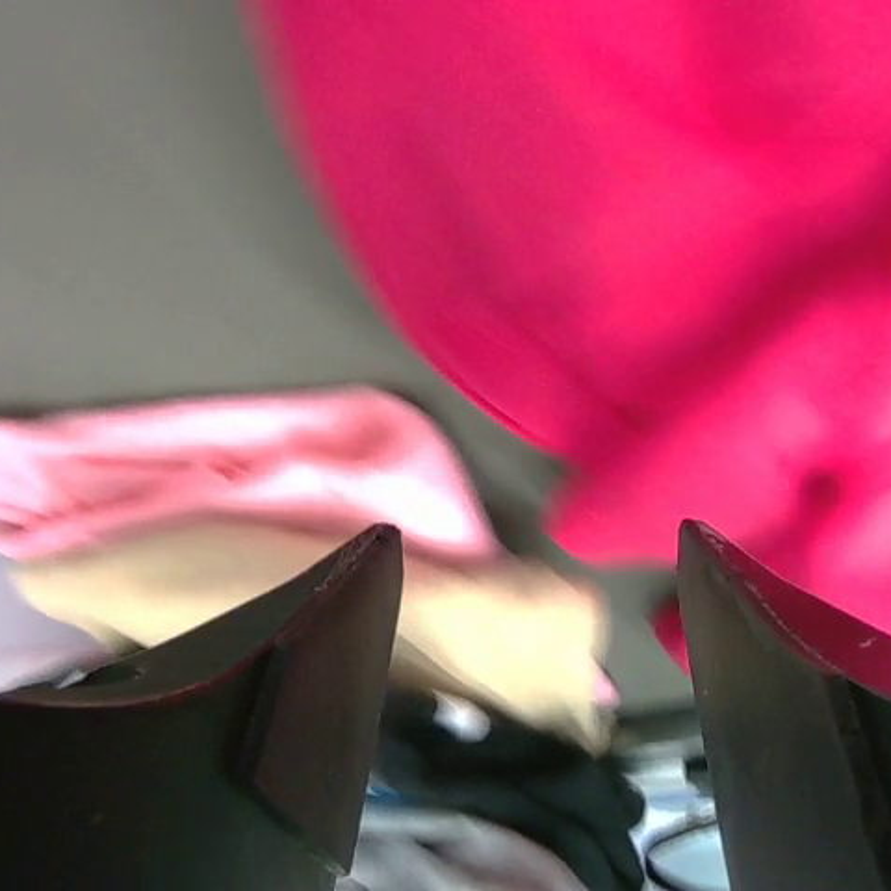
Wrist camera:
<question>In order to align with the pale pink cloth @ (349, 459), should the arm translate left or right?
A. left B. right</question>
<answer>A</answer>
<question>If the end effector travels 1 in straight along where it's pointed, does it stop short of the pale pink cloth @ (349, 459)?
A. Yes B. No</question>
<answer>A</answer>
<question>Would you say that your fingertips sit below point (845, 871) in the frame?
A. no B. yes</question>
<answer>A</answer>
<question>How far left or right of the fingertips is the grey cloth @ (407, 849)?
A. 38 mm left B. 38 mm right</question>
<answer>A</answer>
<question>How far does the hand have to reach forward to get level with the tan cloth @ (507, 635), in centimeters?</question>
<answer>1.1 cm</answer>
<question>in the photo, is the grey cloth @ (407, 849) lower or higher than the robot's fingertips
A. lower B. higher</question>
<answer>A</answer>
